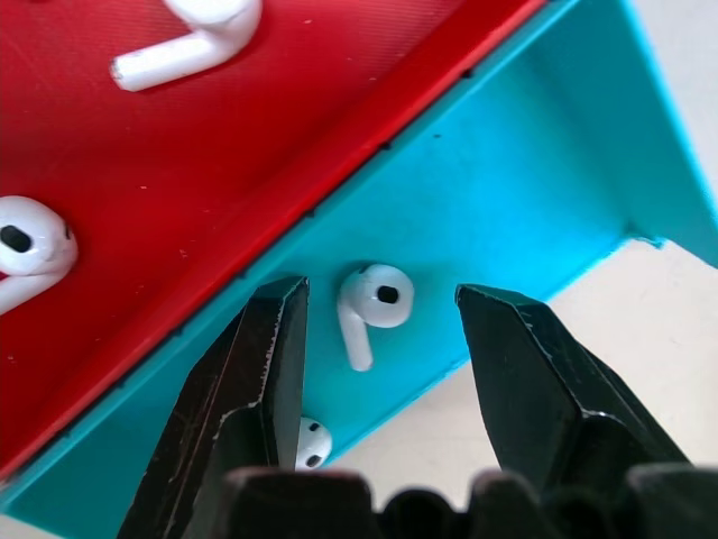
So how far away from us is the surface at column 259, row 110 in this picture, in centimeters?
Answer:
9.0 cm
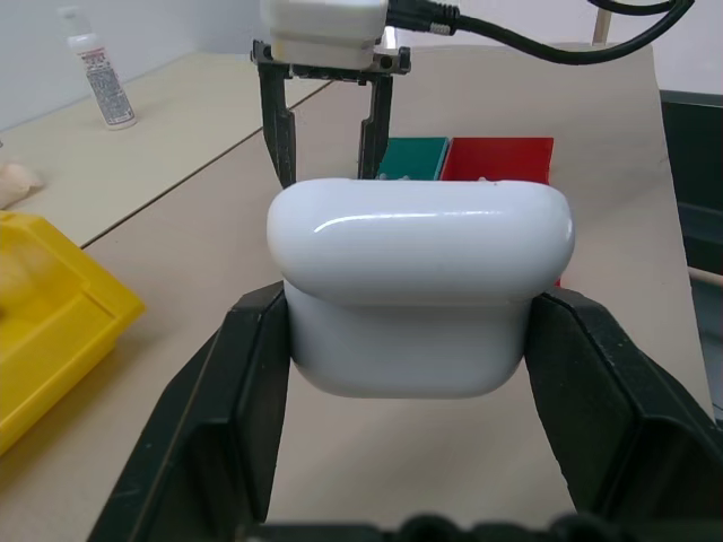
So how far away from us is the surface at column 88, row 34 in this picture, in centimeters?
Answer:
51.3 cm
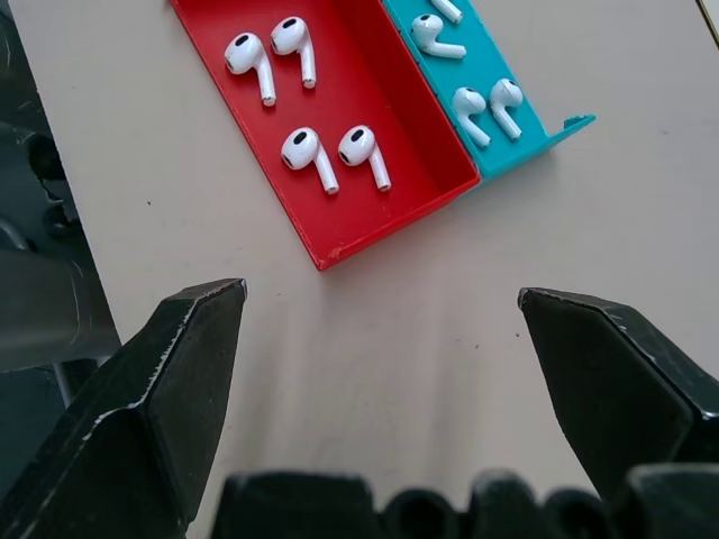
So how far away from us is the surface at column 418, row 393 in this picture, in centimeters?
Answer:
19.5 cm
